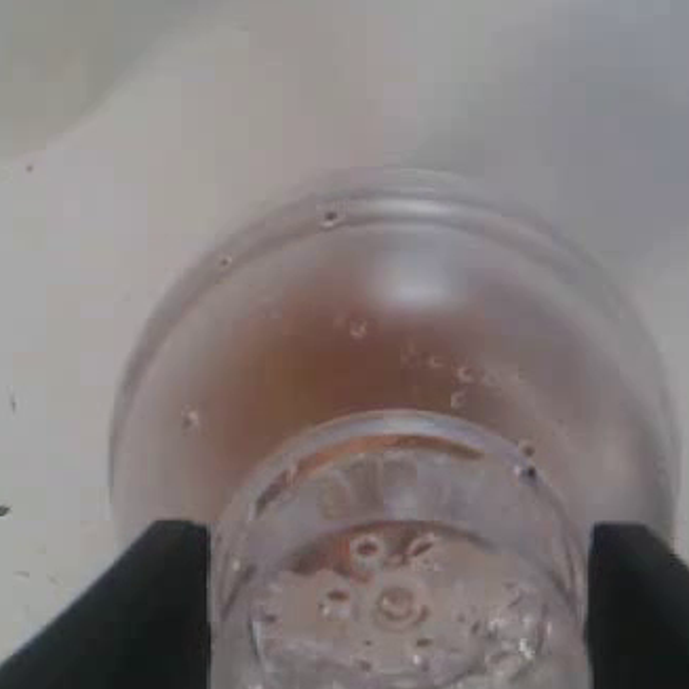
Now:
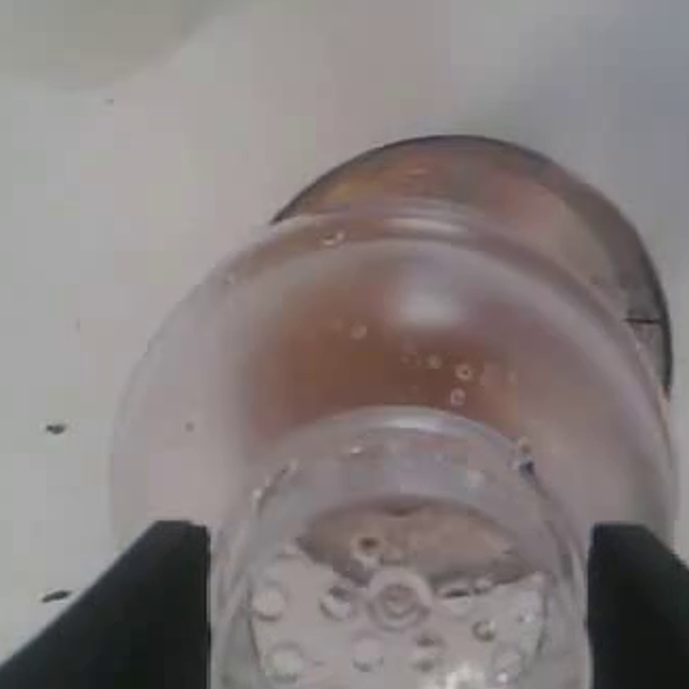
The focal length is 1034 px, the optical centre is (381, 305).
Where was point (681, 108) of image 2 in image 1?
[621, 137]
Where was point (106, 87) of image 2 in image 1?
[29, 155]
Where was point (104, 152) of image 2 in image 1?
[32, 223]
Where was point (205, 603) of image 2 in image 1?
on the gripper
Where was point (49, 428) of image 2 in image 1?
out of view
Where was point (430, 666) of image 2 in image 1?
moved
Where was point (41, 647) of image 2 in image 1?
on the gripper
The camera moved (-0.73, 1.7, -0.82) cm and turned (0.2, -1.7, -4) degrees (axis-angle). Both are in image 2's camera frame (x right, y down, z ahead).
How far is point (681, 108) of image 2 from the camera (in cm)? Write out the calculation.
Same point in image 1: (621, 137)
Lens distortion: small
Corrected for the turn = (621, 137) rotated by (-0.2, 1.7, 4) degrees = (665, 158)
Parallax in y = 158 - 108 = 50 px
Pixels from centre = 158 - 305 = -147 px
Depth = (focal length · move down - pixels from centre · move ahead) / parallax = (1034 · 1.7 - (-147) · (-0.82)) / 50 = (1757.8 - 120.54) / 50 = 1637.26 / 50 = 32.7 cm
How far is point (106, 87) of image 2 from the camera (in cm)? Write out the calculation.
Same point in image 1: (29, 155)
Lens distortion: small
Corrected for the turn = (29, 155) rotated by (-0.2, 1.7, 4) degrees = (74, 137)
Parallax in y = 137 - 87 = 50 px
Pixels from centre = 137 - 305 = -168 px
Depth = (focal length · move down - pixels from centre · move ahead) / parallax = (1034 · 1.7 - (-168) · (-0.82)) / 50 = (1757.8 - 137.76) / 50 = 1620.04 / 50 = 32.4 cm
